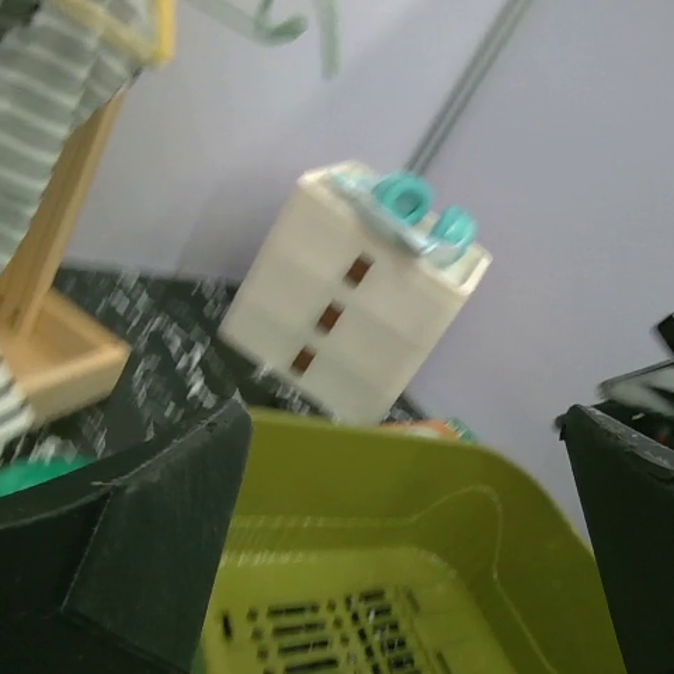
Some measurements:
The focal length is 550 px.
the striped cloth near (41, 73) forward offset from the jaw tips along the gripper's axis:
9.4in
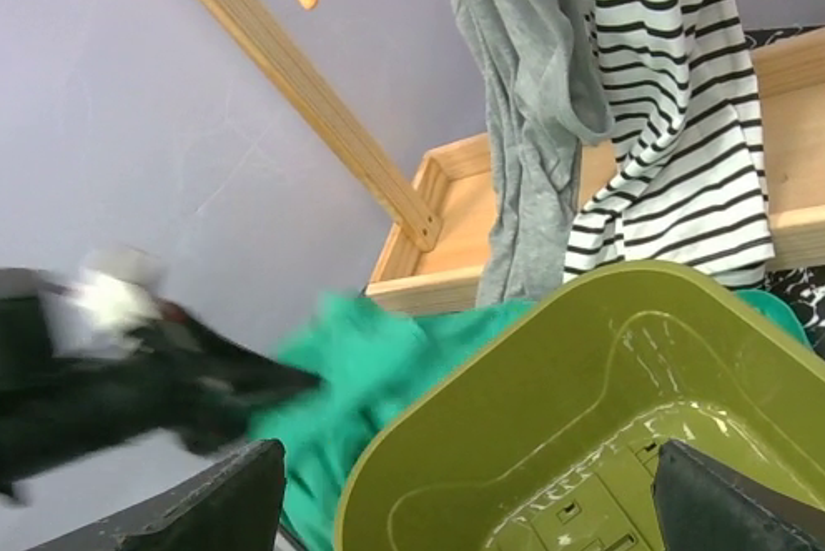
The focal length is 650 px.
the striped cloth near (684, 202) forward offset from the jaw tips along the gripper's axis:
14.3in
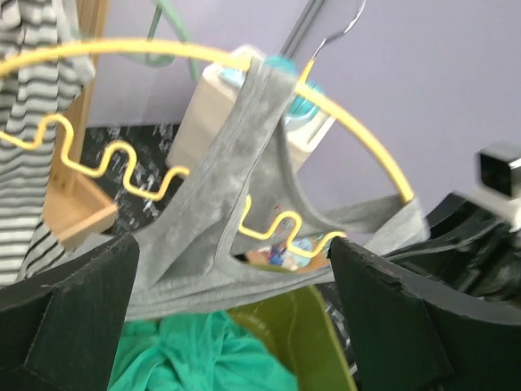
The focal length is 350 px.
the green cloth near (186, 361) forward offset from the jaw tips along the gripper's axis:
2.1in
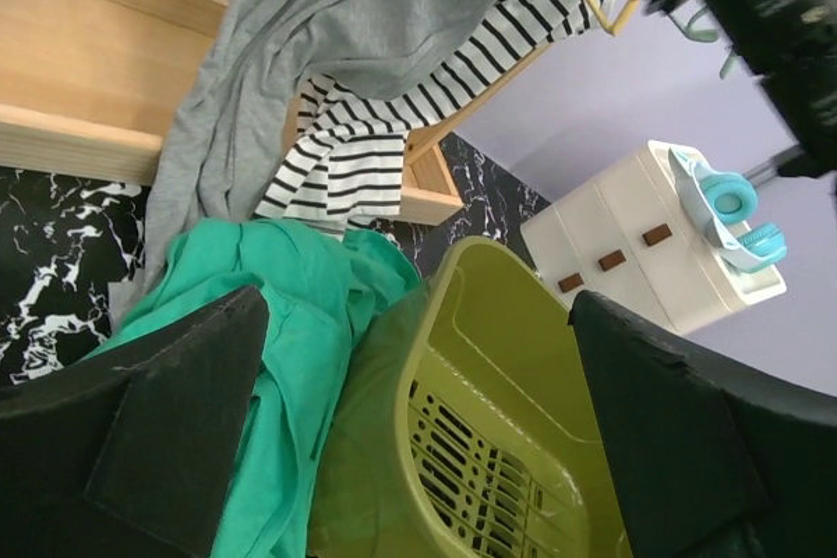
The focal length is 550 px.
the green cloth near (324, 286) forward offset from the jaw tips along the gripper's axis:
6.7in
